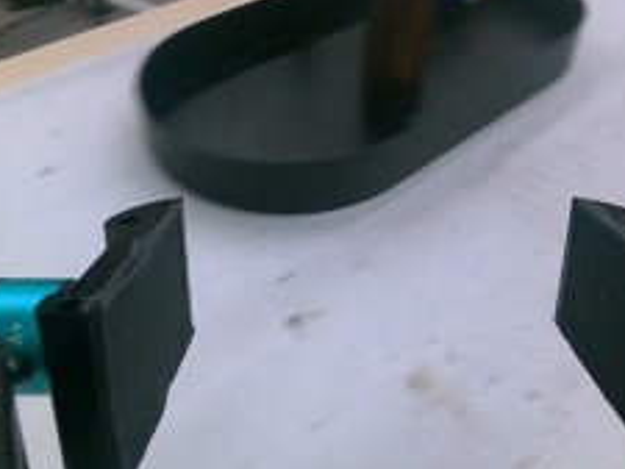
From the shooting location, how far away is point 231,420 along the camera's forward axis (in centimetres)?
20.1

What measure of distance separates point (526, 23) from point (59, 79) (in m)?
0.306

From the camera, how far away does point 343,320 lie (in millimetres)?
230

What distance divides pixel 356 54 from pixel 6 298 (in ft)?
1.082

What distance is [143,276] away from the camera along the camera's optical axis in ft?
0.281

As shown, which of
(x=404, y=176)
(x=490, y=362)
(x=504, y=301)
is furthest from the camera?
(x=404, y=176)

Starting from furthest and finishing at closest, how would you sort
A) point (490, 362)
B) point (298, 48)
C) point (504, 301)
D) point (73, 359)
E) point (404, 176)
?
point (298, 48)
point (404, 176)
point (504, 301)
point (490, 362)
point (73, 359)

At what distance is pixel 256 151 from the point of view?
307 mm

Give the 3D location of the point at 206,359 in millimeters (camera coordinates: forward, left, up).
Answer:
(219, 38, -45)

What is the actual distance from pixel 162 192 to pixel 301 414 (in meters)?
0.134

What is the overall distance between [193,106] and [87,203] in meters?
0.088

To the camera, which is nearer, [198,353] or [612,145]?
[198,353]

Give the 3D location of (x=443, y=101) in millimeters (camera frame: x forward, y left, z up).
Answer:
(340, -74, 76)

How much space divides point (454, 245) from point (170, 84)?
0.182 meters

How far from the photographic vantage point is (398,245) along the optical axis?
259 mm

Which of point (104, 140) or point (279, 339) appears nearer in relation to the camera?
point (279, 339)

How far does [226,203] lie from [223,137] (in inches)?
2.15

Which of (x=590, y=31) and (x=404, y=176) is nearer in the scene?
(x=404, y=176)

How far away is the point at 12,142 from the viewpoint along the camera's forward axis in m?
0.316

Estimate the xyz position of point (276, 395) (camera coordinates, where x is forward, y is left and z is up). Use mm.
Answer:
(208, 12, -55)

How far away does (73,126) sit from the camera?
32.7 cm

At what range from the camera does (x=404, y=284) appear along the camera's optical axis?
0.243 meters

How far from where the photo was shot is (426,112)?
33.2 cm
